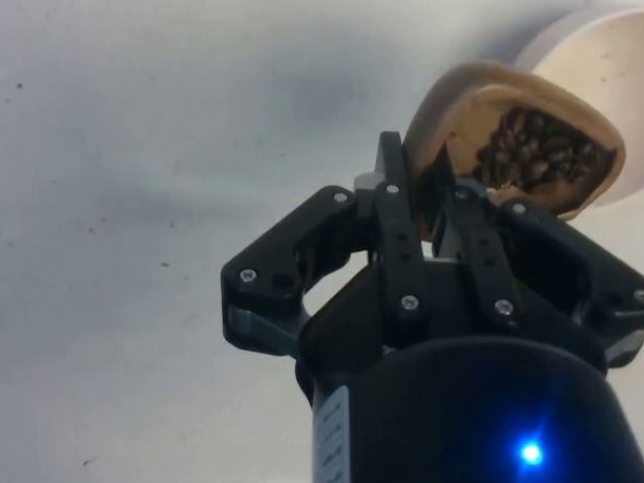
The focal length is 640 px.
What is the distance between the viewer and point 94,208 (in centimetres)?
39.5

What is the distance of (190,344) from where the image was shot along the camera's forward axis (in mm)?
475

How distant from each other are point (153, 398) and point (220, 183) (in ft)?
0.665

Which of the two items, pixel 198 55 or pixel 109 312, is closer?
pixel 198 55

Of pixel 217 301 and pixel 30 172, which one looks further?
pixel 217 301

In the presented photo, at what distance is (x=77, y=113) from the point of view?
0.359 meters

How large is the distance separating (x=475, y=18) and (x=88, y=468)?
1.510 feet

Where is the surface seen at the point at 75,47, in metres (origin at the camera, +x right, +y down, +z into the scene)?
(-0.128, -0.101, 0.339)

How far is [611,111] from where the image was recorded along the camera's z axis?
40.1cm

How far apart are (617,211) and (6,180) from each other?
40.2cm

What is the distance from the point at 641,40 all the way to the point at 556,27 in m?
0.073

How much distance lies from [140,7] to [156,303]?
0.659ft

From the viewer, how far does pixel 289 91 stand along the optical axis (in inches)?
14.56

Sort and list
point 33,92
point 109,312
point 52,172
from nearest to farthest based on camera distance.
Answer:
point 33,92
point 52,172
point 109,312

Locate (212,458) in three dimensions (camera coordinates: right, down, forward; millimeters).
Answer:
(-95, 189, 557)

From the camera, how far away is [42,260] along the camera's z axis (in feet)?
1.353

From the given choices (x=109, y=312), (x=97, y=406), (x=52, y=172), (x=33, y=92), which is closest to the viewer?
(x=33, y=92)

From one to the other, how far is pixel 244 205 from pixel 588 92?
0.224m

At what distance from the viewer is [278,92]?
1.212 feet

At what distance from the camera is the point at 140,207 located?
0.400 meters

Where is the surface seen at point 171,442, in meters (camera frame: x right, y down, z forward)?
(-0.126, 0.169, 0.536)

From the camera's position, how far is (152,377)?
0.488 meters

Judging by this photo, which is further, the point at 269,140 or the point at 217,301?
the point at 217,301
